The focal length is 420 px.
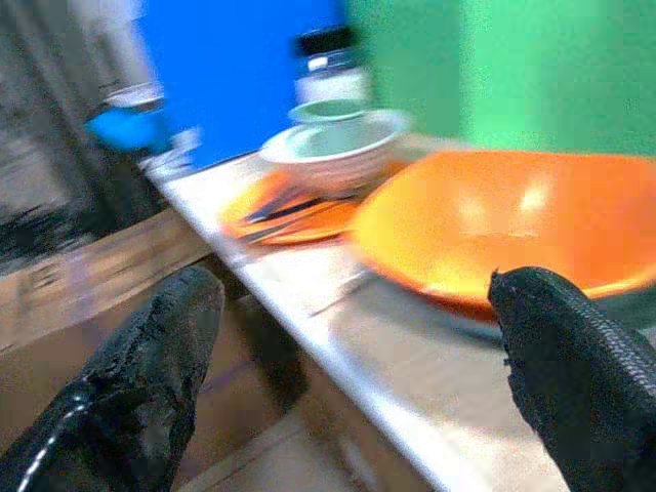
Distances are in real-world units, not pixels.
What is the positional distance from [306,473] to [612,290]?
2.650 feet

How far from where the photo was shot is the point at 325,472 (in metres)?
0.83

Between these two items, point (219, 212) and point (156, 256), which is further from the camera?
point (156, 256)

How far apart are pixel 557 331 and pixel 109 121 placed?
0.92 m

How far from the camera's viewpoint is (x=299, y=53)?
1.853ft

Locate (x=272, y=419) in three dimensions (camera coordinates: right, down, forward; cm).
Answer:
(-12.2, 39.3, 91.8)

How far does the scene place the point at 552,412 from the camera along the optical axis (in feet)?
0.25

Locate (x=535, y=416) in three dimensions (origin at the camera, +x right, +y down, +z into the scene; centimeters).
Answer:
(4.1, 3.5, 8.2)

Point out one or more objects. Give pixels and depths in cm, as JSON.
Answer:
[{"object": "orange bowl", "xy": [513, 226], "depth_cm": 29.6}]

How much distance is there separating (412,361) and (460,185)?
14.6cm

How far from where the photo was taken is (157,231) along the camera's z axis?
0.87m

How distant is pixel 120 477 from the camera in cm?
6.2

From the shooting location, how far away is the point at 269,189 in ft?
1.59

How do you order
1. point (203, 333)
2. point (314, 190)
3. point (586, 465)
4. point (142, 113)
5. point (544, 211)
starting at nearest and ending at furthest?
1. point (586, 465)
2. point (203, 333)
3. point (544, 211)
4. point (314, 190)
5. point (142, 113)

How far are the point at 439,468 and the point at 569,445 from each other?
131 millimetres

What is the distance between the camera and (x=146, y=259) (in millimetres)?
799

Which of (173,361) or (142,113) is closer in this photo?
(173,361)

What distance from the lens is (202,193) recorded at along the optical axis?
0.56 m
